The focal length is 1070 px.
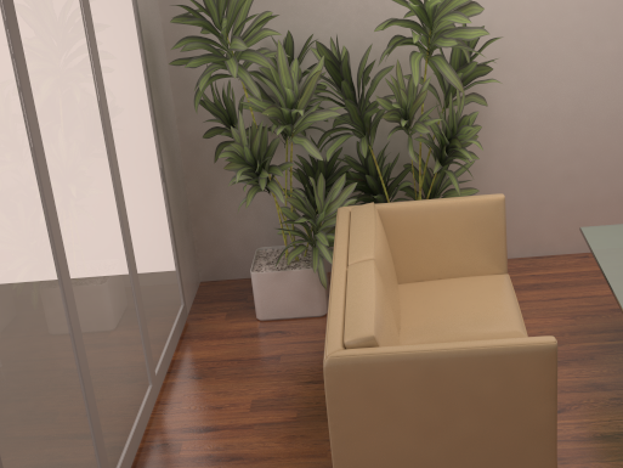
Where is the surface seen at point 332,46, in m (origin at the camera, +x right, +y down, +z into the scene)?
(0.11, -1.05, 6.14)

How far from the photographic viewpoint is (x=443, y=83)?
20.1 ft

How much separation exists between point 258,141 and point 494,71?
1.56 metres

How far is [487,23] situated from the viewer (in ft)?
20.9

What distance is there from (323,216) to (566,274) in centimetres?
160

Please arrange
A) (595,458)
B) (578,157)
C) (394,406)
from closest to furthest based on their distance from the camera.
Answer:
(394,406), (595,458), (578,157)

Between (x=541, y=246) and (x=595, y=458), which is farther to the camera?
(x=541, y=246)

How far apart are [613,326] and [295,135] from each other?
199cm

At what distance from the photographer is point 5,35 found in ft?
12.3

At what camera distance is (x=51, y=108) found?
4.20 meters

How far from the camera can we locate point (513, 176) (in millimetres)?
6680

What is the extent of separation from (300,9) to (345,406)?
3063mm

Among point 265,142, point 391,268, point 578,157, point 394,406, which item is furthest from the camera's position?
point 578,157

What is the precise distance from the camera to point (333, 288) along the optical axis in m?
4.62

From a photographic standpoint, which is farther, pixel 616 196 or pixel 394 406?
pixel 616 196

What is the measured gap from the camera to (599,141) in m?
6.58

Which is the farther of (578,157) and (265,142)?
(578,157)

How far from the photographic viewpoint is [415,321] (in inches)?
203

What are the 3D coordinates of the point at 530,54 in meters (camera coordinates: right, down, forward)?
(1.27, -1.04, 6.42)

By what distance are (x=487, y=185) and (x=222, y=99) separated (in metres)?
1.76

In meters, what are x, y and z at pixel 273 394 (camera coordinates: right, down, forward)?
(-0.19, 0.82, 5.45)

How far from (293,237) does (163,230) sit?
2.62 ft

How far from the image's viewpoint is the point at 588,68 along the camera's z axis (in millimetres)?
6436
